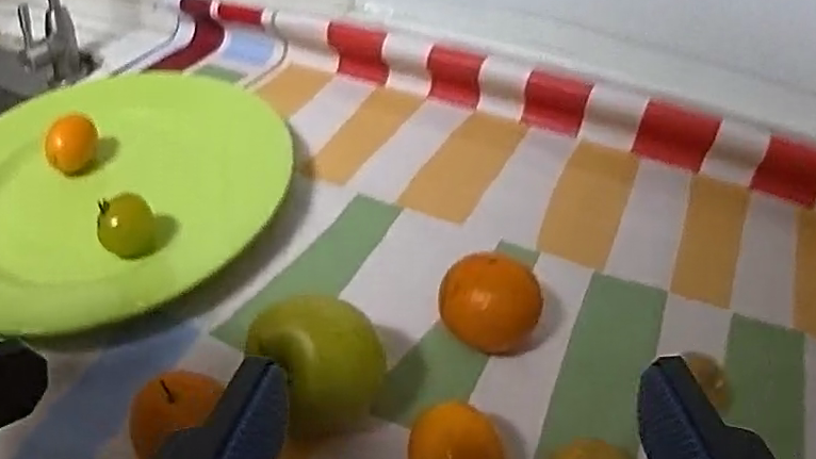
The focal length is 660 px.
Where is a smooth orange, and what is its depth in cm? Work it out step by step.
Pixel: (491, 299)
Opposite edges: (445, 273), (534, 328)
Apparent span = √((534 - 445)² + (328 - 273)²) = 105 px
Physical span ≈ 4.0 cm
Depth = focal length · physical span / apparent span = 660 · 4.0 / 105 = 25.1 cm
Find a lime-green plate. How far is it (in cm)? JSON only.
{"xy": [5, 251], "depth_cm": 27.0}
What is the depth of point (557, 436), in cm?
23.0
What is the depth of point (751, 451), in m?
0.08
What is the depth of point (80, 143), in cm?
31.6
